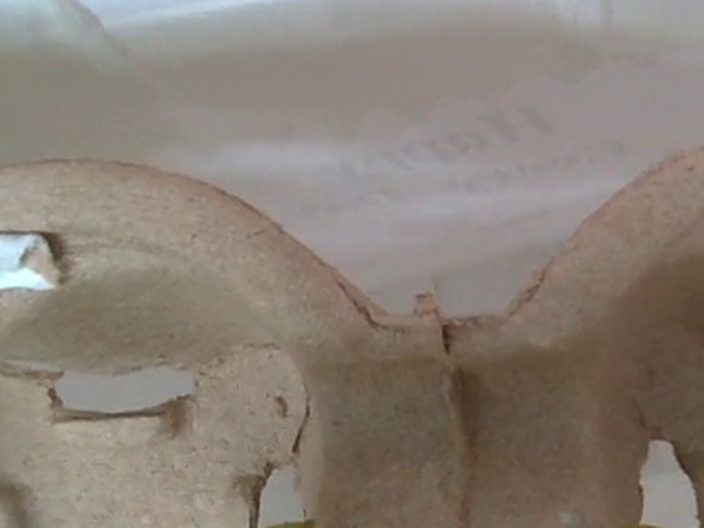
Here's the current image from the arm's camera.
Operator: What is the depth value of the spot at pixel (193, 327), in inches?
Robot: 4.5 inches
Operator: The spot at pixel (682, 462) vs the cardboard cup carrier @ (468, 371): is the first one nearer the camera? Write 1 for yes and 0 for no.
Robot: 0
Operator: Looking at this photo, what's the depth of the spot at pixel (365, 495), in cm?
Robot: 8.4 centimetres
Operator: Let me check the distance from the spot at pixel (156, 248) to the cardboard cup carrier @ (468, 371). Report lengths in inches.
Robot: 1.4 inches
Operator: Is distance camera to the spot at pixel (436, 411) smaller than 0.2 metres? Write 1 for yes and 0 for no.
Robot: 1
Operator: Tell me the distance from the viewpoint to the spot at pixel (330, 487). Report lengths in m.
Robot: 0.086 metres
